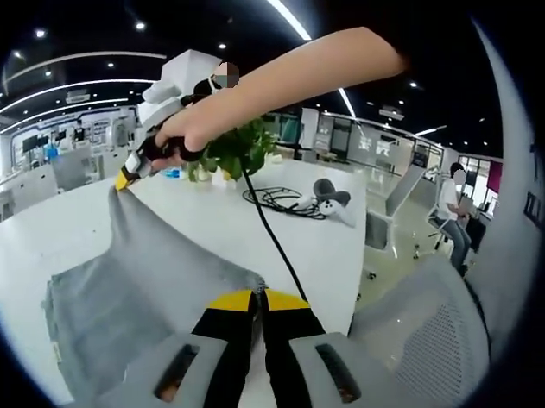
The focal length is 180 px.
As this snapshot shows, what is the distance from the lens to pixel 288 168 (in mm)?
1310

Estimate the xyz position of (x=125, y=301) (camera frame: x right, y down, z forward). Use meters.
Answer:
(-0.224, 0.149, 0.182)

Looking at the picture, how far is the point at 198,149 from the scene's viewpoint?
227 mm

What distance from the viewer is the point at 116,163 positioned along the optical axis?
177.7cm

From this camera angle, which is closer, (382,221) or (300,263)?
(300,263)

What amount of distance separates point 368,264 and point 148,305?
77.50 inches

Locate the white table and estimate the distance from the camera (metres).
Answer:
(212, 213), 0.519 metres

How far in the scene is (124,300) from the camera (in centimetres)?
18.3

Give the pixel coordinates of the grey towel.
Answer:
[142, 282]

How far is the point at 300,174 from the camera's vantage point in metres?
1.17

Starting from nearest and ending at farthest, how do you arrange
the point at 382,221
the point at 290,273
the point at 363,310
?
the point at 363,310
the point at 290,273
the point at 382,221

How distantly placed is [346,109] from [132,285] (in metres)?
5.92

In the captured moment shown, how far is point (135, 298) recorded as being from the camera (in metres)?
0.19

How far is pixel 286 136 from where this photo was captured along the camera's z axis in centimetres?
182.8

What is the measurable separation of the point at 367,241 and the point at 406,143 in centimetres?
482.1

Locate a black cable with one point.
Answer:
(272, 235)

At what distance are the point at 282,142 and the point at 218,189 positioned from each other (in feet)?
4.30

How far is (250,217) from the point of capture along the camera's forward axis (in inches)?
20.87

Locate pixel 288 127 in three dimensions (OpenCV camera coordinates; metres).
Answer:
(0.165, -0.804, 1.797)

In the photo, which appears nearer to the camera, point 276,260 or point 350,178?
point 276,260

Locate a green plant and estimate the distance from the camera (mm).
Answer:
(233, 153), 621 mm
